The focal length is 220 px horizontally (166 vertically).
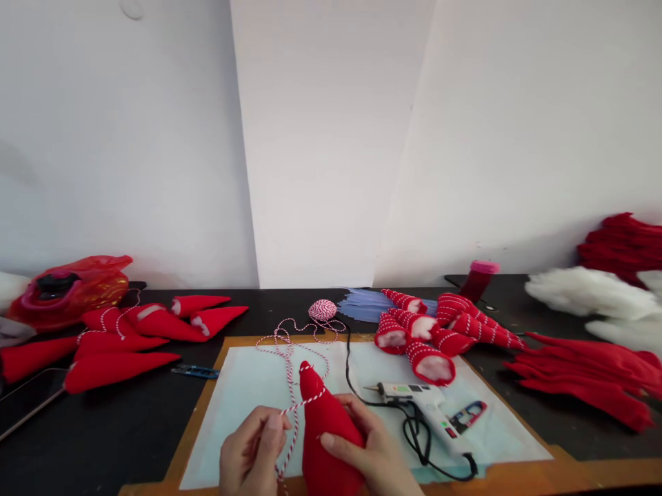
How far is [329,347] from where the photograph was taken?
0.52 meters

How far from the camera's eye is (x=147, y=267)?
0.77m

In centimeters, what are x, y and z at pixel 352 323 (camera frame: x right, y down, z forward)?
(5.7, 28.7, 62.2)

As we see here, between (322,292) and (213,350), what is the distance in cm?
39.5

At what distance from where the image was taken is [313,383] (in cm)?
27.1

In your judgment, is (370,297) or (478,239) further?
(478,239)

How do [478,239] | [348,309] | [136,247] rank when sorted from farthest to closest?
1. [478,239]
2. [136,247]
3. [348,309]

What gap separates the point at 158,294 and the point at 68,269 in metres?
0.54

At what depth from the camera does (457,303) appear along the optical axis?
67.4cm

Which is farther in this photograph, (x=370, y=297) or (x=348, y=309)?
(x=370, y=297)

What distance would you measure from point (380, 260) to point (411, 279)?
0.680 ft

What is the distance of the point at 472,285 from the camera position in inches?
31.47

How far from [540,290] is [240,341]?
0.99 metres

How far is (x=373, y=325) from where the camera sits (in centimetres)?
62.0

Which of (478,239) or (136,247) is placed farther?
(478,239)

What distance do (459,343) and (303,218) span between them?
67.2cm

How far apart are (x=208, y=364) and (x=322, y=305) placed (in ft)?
1.03

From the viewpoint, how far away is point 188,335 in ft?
1.63

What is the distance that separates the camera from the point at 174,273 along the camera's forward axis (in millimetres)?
774

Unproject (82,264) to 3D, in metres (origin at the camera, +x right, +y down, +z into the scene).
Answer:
(-0.766, 0.064, 0.603)

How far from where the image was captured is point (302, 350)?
19.85 inches

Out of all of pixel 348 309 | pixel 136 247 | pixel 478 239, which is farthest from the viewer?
pixel 478 239

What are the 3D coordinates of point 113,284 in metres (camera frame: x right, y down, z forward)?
(-0.682, 0.151, 0.618)
